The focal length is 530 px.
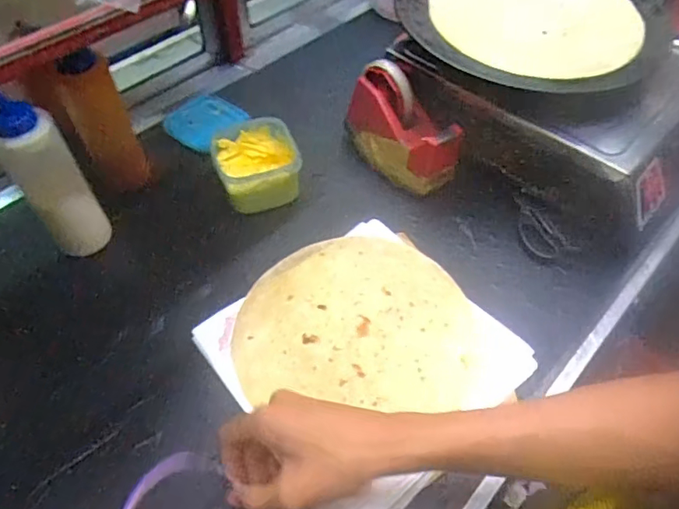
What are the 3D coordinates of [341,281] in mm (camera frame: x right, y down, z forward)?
(2, 30, 585)

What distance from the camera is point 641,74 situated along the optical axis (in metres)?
0.582

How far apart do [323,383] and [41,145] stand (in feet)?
1.145

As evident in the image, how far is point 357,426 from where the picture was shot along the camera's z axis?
40.3 cm

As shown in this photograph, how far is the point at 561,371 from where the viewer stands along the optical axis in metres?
0.527

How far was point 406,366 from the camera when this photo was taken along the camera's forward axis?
528 millimetres

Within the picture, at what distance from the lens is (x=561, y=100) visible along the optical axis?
559 mm

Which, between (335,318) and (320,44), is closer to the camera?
(335,318)

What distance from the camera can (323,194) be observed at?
0.665 metres

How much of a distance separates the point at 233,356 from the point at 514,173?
0.382 meters

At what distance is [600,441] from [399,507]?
0.587ft

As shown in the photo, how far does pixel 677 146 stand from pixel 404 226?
32.8 centimetres

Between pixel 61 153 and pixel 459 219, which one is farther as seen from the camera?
pixel 459 219

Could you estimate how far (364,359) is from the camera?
0.533 m

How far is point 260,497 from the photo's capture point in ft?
1.297

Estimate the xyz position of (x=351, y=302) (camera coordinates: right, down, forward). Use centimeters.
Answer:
(1.3, 5.2, 57.0)

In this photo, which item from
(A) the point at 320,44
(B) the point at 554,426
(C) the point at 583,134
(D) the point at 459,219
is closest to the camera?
(B) the point at 554,426

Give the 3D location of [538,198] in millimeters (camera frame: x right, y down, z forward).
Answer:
(234, -66, 613)

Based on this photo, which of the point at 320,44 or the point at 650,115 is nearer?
the point at 650,115

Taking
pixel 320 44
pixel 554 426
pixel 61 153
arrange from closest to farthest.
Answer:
pixel 554 426 < pixel 61 153 < pixel 320 44

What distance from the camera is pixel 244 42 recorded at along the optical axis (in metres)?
0.859

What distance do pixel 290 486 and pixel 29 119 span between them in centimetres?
40.3

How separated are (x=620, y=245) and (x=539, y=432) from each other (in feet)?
1.022
